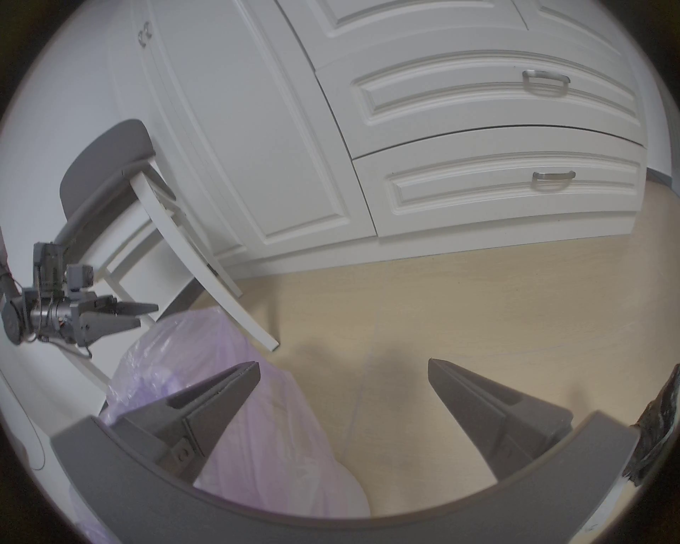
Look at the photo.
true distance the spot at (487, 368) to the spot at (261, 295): 63.3 centimetres
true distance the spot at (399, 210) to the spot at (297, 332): 35.3 centimetres
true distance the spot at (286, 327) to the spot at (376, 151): 43.7 centimetres
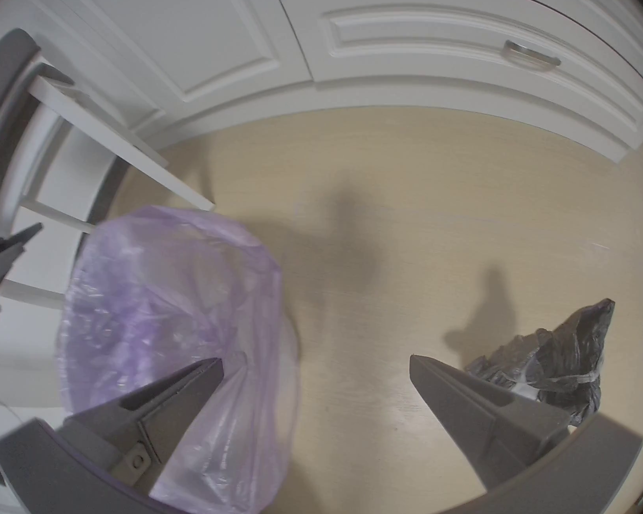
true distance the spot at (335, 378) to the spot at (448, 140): 44.7 centimetres
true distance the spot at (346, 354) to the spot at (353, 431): 11.6 centimetres
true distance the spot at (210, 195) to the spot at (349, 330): 42.7 centimetres
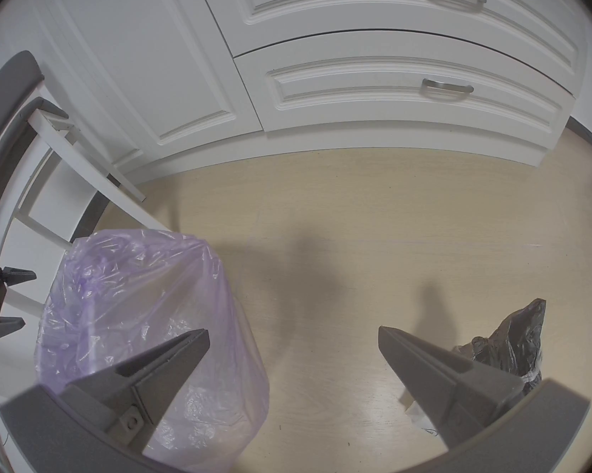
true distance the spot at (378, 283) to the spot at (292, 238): 17.2 centimetres
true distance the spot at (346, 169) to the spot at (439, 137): 24.2 centimetres
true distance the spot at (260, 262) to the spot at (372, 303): 20.6 centimetres
